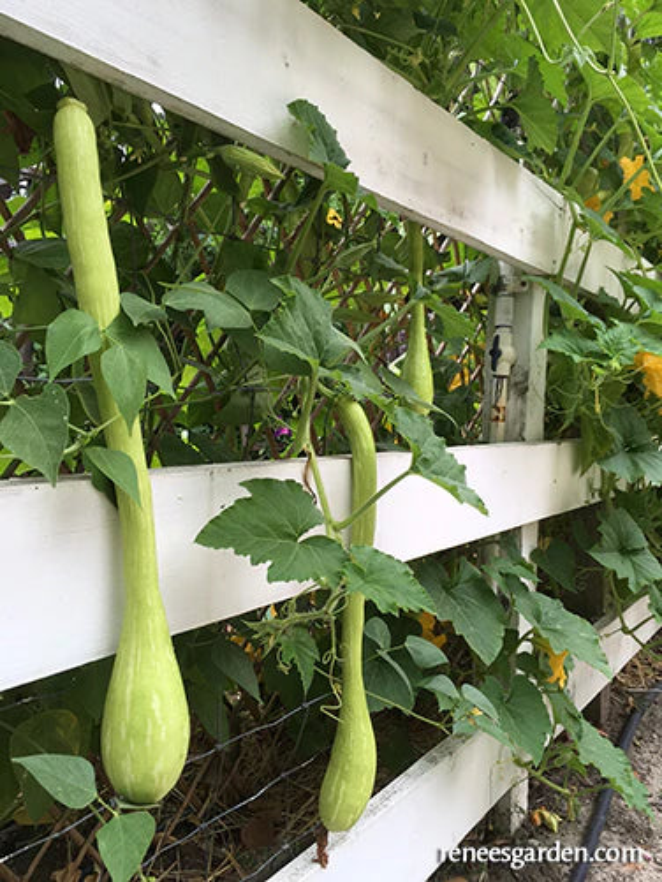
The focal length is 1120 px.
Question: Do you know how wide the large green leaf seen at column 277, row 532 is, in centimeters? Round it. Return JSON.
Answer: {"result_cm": 13}

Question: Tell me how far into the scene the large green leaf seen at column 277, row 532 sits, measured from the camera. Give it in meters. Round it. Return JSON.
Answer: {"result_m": 1.11}

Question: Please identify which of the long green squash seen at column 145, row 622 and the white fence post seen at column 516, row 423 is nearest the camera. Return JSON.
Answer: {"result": "long green squash"}

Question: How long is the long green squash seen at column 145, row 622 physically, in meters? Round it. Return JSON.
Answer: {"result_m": 0.63}

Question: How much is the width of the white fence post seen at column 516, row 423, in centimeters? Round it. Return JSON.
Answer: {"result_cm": 9}

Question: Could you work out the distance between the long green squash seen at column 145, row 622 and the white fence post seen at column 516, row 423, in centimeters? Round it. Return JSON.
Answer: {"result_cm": 97}

